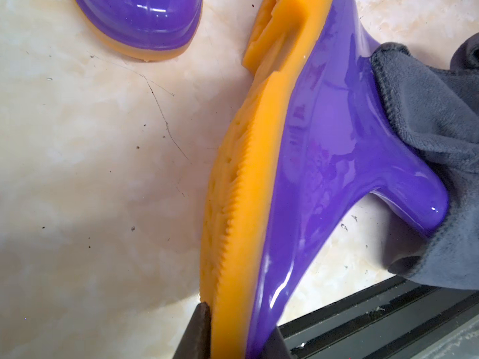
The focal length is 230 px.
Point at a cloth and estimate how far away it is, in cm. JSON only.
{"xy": [470, 114], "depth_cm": 18.0}
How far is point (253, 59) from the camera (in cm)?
16.0
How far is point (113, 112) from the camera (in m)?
0.14
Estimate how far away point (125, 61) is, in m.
0.15
